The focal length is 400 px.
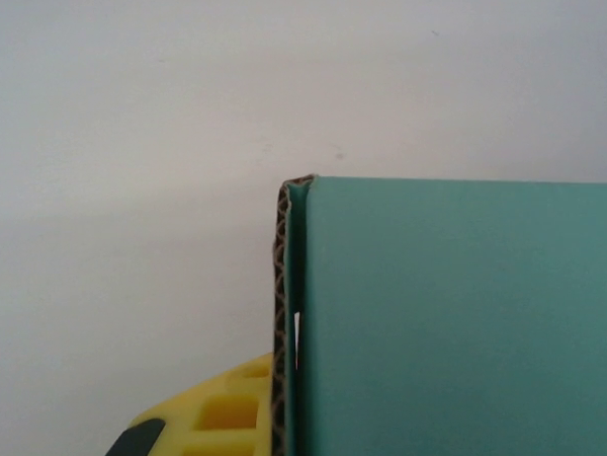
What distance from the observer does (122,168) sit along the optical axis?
0.652 feet

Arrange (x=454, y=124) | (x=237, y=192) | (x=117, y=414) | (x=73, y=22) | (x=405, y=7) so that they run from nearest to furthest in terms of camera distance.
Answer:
(x=117, y=414) → (x=237, y=192) → (x=454, y=124) → (x=73, y=22) → (x=405, y=7)

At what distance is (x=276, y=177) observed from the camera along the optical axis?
0.20 m

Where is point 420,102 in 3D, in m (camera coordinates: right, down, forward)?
(0.072, -0.077, 0.245)

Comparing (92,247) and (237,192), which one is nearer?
(92,247)

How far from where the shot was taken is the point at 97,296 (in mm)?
155

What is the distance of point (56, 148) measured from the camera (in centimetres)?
20.6

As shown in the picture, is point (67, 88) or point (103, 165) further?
point (67, 88)

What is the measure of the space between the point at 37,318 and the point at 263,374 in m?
0.12

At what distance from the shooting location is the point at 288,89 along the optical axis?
247 millimetres

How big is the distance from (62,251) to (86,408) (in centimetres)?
6.9

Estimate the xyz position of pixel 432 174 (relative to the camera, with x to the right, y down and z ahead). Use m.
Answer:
(0.067, -0.028, 0.206)

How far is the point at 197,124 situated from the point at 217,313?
118mm

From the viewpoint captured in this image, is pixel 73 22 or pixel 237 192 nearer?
pixel 237 192

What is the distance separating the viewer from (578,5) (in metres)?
0.34

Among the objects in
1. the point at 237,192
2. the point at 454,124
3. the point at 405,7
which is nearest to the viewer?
the point at 237,192

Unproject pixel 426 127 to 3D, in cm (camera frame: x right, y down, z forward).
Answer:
(7.1, -5.8, 23.0)

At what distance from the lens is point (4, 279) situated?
15.8cm

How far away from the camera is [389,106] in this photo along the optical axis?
9.49 inches

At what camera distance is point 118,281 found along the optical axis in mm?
160

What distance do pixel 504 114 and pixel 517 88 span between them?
34 mm

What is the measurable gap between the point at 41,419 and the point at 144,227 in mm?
80

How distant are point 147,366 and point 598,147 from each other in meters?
0.26
